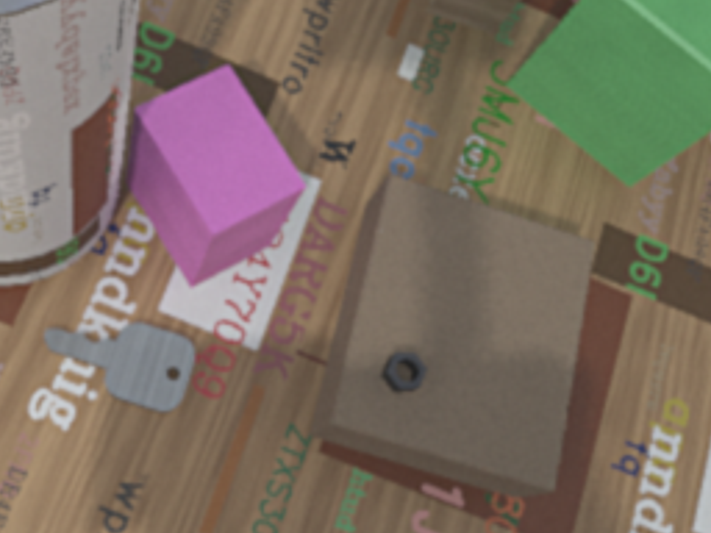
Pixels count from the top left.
The z-distance from the camera to the cube at x=673, y=34 is 0.251 m.
Along the camera's viewing axis, the spot at x=404, y=442 is 0.218 m out.
The box at x=467, y=334 appears at a camera distance of 0.235 m.
Between the block at x=209, y=176 and the nut at x=412, y=365, the distance is 0.072 m.
Looking at the nut at x=412, y=365 and the spot at x=165, y=18, the one further back is the spot at x=165, y=18.
The block at x=209, y=176 has a depth from the camera of 0.206 m.
The spot at x=223, y=270 is at a depth of 0.241 m.
For the spot at x=56, y=489 versus the spot at x=573, y=298, the deeper object is the spot at x=573, y=298.
